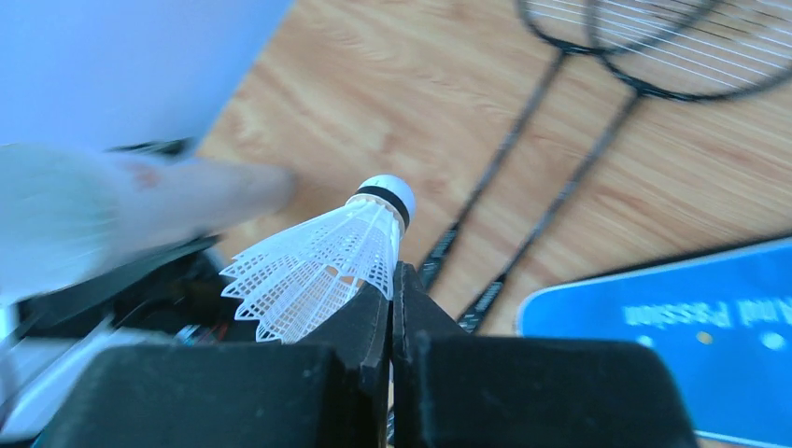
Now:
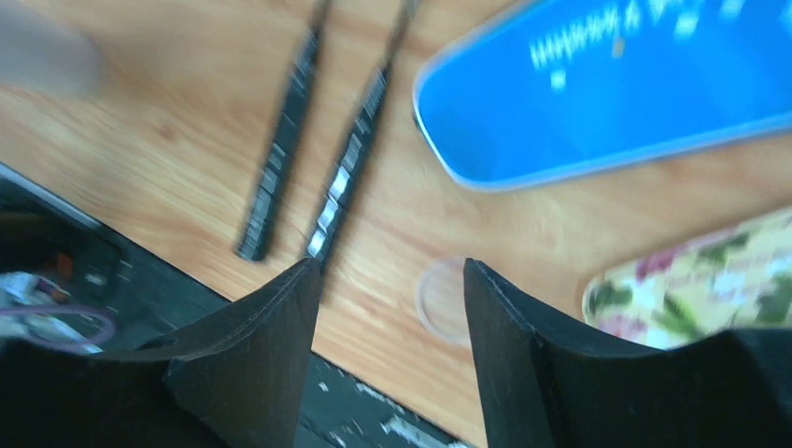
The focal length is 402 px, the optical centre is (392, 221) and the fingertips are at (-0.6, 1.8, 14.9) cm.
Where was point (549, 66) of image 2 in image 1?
[640, 331]
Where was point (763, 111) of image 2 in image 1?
out of view
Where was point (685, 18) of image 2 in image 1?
[773, 337]
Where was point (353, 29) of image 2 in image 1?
[485, 237]
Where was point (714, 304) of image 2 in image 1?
out of view
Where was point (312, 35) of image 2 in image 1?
[450, 229]
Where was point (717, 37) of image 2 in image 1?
out of view
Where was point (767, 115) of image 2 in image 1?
out of view
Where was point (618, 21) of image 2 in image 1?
[707, 318]
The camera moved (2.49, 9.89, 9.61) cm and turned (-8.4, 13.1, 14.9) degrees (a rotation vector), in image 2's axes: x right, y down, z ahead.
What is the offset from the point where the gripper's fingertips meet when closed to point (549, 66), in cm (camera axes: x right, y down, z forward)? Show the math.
Same point in image 1: (640, 331)
Lens distortion: small
Corrected for the turn = (640, 331) rotated by (8.4, -13.1, -14.9) degrees = (535, 214)
Disparity in y = 214 - 66 = 148 px
Pixels from centre = 214 - 221 = -7 px
Depth = (focal length * move down - pixels from centre * move ahead) / disparity = (402 * 9.89 - (-7) * 9.61) / 148 = (3975.78 - (-67.27)) / 148 = 4043.05 / 148 = 27.3 cm
Right of the camera: about 10.8 cm
Down from the camera: about -10.7 cm
Offset = (right, down, depth) - fingertips = (10.8, -10.7, 27.3) - (-0.6, 1.8, 14.9) = (11.4, -12.5, 12.4) cm
Between the fingers? no
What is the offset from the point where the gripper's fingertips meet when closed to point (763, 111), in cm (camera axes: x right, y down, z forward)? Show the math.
Same point in image 1: out of view, so can't triangulate
Estimated depth: about 23.9 cm
Right of the camera: about 22.4 cm
Down from the camera: about -6.6 cm
Offset = (right, down, depth) - fingertips = (22.4, -6.6, 23.9) - (-0.6, 1.8, 14.9) = (23.0, -8.4, 9.0) cm
Between the fingers? no
